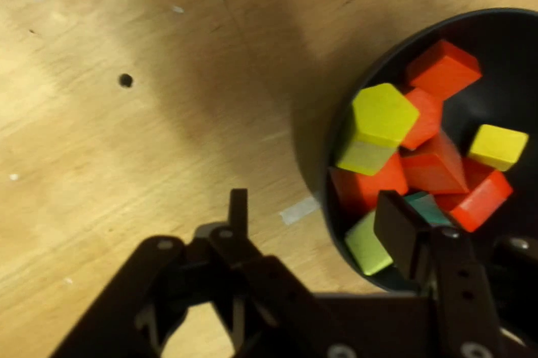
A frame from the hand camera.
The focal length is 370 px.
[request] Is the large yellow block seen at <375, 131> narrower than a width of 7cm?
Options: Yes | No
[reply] Yes
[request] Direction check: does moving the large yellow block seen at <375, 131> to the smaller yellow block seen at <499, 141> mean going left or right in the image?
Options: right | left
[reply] right
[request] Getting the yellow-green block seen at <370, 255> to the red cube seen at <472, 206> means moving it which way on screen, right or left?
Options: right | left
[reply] right
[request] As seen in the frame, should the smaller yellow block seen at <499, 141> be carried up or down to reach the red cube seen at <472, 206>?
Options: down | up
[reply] down
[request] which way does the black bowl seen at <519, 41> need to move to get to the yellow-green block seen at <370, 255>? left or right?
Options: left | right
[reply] left
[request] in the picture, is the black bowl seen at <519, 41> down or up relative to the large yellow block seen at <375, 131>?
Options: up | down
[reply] up
